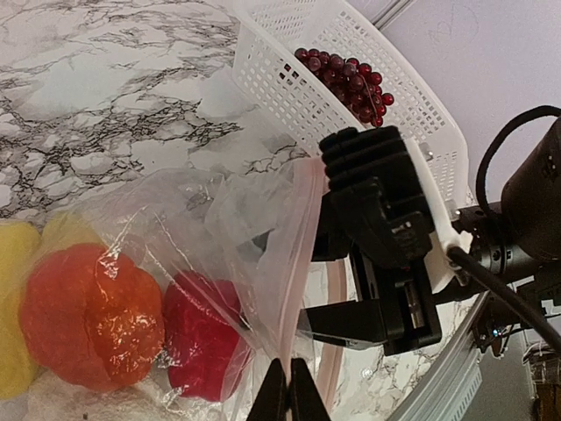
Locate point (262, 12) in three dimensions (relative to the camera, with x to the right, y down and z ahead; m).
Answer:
(-0.027, -0.231, 0.281)

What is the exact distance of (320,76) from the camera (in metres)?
0.40

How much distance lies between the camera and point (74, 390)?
13.2 cm

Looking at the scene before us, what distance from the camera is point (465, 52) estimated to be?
1.849 feet

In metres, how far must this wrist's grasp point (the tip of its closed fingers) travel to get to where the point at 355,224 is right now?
0.06

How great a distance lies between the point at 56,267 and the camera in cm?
12.0

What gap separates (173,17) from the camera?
0.33 m

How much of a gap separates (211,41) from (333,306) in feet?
1.21

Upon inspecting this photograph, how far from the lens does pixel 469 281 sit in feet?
0.47

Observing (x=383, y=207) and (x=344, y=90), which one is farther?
(x=344, y=90)

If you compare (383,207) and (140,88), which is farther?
(140,88)

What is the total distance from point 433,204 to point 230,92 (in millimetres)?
305

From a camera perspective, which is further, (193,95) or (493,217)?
(193,95)

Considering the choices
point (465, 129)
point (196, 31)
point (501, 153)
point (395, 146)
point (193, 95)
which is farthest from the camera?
point (465, 129)

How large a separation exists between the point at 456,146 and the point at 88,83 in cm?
50.8

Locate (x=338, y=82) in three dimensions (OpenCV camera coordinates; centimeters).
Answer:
(7.7, -19.4, 39.7)

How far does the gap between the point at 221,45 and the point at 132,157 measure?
21.5 cm

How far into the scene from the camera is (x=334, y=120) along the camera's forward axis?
27.1 centimetres

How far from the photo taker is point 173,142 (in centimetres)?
26.7

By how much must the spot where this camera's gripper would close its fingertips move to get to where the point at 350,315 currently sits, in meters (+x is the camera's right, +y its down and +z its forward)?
(0.029, -0.006, 0.040)

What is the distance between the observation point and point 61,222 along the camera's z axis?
16.3cm

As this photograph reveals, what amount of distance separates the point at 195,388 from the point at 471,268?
0.587 ft

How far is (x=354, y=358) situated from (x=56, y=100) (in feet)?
1.33

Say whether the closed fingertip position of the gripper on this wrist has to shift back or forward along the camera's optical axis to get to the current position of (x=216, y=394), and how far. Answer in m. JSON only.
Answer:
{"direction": "forward", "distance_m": 0.080}

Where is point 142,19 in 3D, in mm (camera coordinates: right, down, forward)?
(-188, -257, 296)

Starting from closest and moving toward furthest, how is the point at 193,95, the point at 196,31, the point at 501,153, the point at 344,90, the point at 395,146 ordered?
the point at 395,146 → the point at 193,95 → the point at 196,31 → the point at 344,90 → the point at 501,153

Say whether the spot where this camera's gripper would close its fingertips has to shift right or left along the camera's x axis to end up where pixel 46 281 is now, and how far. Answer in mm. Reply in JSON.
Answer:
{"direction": "left", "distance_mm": 123}
